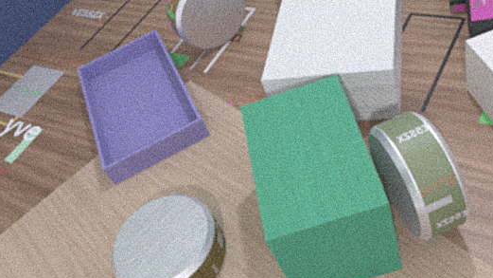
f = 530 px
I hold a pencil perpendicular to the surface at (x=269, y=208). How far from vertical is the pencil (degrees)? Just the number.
0
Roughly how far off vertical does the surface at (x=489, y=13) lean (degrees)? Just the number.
25
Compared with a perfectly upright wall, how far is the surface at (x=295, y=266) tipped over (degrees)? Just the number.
0
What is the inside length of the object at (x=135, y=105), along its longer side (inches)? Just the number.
6.9
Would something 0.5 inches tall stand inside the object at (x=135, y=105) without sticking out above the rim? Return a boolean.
True
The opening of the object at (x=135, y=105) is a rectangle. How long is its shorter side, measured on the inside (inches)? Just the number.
3.8
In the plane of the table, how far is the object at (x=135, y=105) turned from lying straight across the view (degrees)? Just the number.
68
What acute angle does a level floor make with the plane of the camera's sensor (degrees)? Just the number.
45
